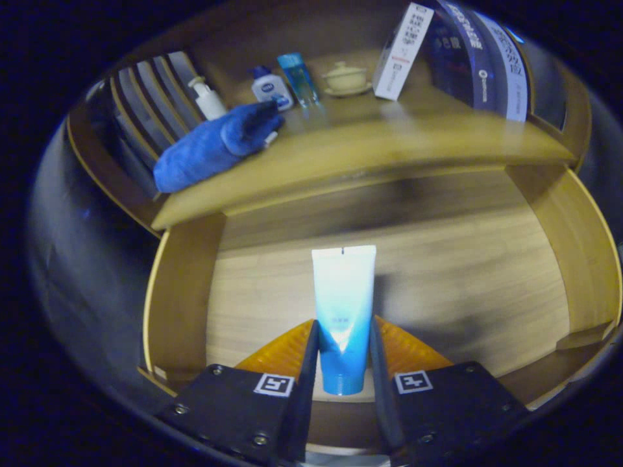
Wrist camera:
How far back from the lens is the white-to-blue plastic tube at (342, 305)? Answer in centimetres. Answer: approximately 13.4 centimetres
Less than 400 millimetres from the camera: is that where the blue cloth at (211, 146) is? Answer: yes
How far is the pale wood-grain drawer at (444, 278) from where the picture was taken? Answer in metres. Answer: approximately 0.194 metres
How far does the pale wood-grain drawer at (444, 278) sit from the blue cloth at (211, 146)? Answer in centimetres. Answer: approximately 30.1 centimetres
